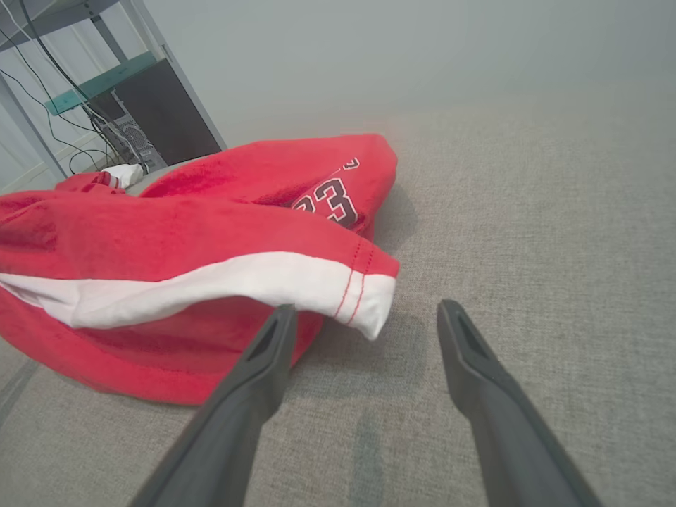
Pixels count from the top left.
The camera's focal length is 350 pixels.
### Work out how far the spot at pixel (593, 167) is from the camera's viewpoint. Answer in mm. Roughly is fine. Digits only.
186

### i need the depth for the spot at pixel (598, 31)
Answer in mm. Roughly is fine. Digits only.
467

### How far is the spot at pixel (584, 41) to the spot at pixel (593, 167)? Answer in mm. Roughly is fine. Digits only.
441

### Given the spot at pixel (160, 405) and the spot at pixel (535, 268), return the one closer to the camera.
spot at pixel (535, 268)

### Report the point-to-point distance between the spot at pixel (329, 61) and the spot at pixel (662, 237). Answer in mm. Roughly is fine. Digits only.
628

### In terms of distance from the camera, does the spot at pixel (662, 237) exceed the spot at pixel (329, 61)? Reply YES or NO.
NO

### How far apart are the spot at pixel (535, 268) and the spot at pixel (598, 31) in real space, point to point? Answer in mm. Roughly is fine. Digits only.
523

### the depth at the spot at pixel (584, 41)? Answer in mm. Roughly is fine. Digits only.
482

